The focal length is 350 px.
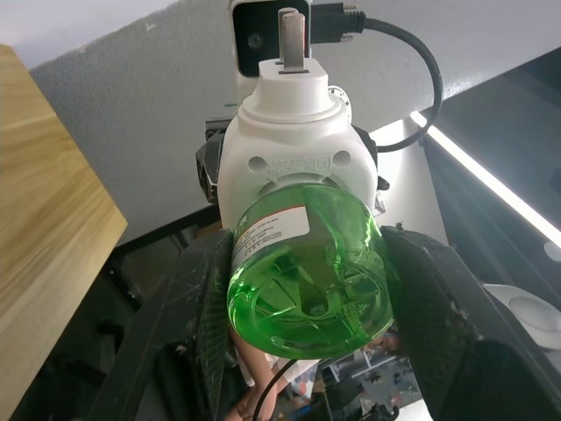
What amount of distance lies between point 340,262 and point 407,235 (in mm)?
21

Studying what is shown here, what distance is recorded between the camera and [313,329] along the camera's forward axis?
89 mm

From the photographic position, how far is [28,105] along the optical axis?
0.483m

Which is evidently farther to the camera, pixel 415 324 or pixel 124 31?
pixel 124 31

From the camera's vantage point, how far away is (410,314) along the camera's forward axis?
7.9 centimetres

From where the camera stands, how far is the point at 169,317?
63 mm

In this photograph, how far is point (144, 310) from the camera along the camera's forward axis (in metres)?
0.066

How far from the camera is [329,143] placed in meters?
0.107

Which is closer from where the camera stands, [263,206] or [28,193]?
[263,206]

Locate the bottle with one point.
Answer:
(308, 281)

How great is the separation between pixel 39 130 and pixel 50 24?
144 millimetres

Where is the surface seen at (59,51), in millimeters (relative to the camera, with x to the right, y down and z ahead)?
(-372, -267, 593)

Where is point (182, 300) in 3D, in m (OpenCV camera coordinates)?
(-0.018, 0.018, 0.067)

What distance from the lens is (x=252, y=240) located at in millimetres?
87

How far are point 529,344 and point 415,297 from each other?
0.074ft

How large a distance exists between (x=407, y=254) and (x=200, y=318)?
0.049 m

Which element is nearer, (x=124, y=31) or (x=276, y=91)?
(x=276, y=91)

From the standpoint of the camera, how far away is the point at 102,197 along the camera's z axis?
57.6 cm
